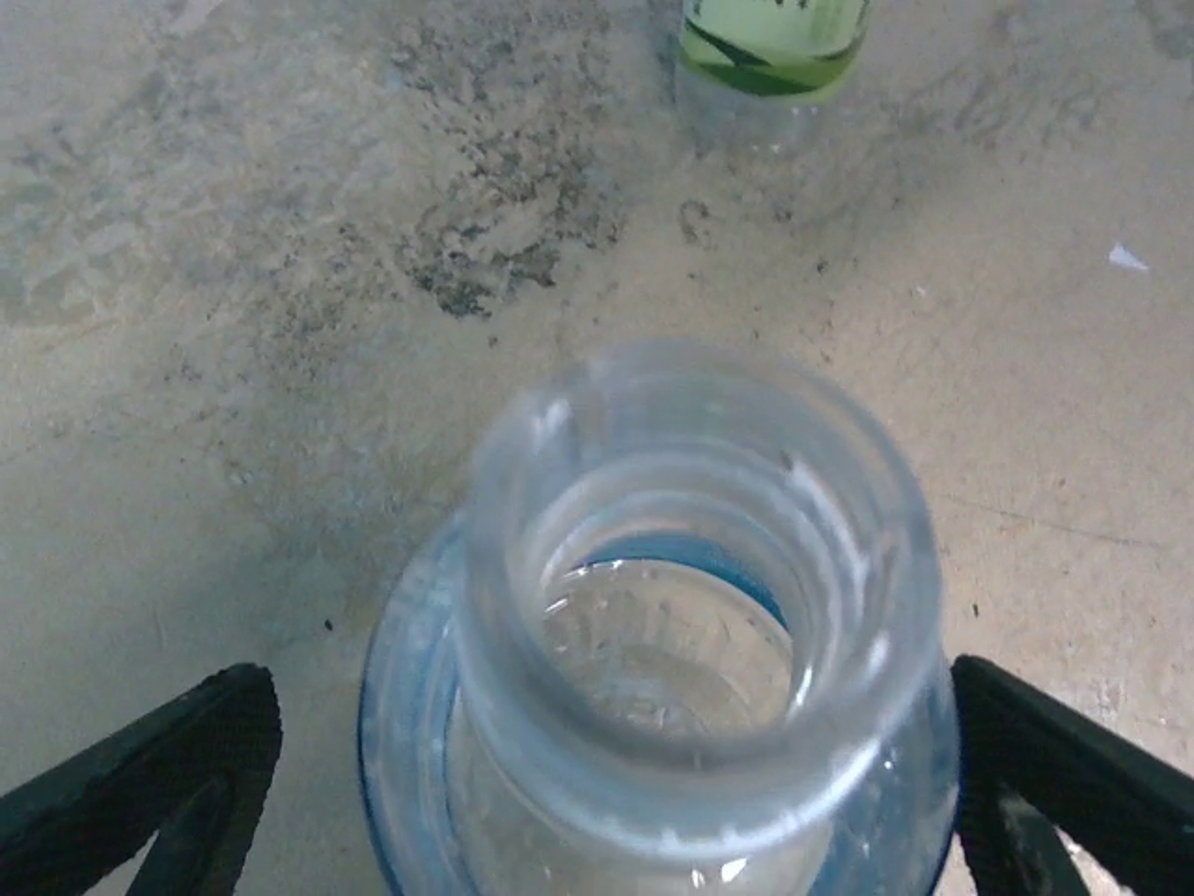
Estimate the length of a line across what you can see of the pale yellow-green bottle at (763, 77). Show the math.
Real size ≈ 6.0 cm
Opposite edges: (676, 77), (847, 77)
Apparent size = 847 − 676 = 171 px
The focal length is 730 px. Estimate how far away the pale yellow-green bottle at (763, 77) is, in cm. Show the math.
Depth = focal length × real size / apparent size = 730 × 6.0 / 171 = 25.6 cm
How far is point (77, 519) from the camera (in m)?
0.21
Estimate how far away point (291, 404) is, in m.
0.22
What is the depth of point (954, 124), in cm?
28.4
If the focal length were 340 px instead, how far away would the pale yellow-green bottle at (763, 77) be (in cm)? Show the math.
Depth = focal length × real size / apparent size = 340 × 6.0 / 171 = 11.9 cm
